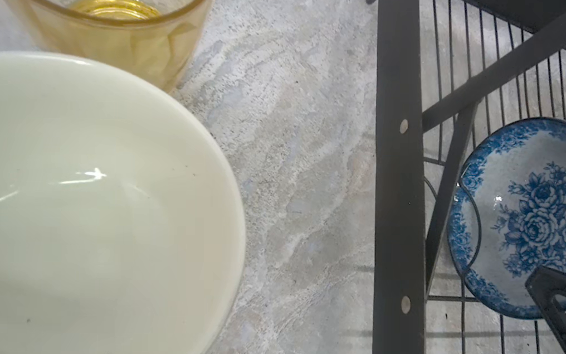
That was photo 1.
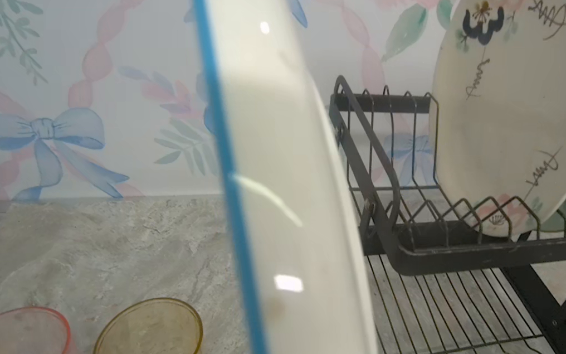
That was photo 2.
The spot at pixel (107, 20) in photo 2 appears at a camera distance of 0.519 m.
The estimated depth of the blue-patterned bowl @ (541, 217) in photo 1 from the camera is 0.219 m.
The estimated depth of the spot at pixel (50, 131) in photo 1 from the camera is 0.149 m.
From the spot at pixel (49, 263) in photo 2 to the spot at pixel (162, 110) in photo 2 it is 0.230 m.
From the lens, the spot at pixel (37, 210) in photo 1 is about 0.162 m away.
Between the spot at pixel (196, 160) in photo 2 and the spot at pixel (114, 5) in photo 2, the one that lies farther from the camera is the spot at pixel (196, 160) in photo 2.
